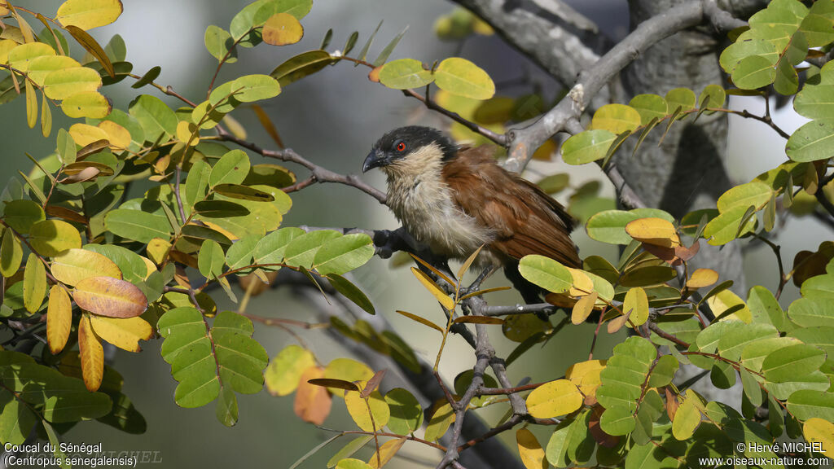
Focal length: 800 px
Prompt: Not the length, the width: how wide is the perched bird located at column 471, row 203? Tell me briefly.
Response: 9.5cm

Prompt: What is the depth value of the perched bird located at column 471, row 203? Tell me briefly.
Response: Close to 62.7cm.

